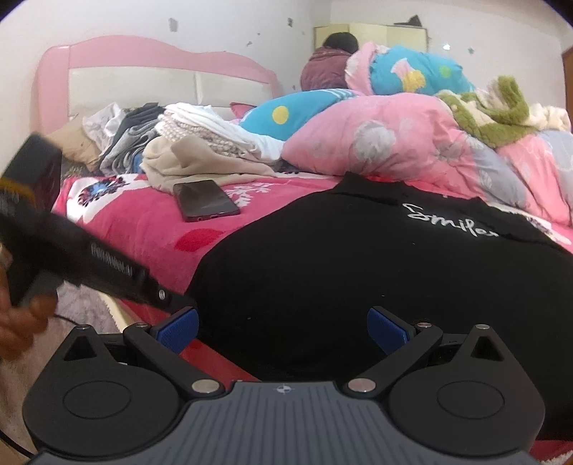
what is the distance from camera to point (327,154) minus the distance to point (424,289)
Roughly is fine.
39 cm behind.
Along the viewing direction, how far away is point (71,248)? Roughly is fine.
Maybe 12 cm.
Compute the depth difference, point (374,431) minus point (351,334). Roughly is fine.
Something like -14 cm.
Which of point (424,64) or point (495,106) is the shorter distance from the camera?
Point (495,106), by the look of it.
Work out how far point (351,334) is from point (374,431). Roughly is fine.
My estimate is 14 cm.
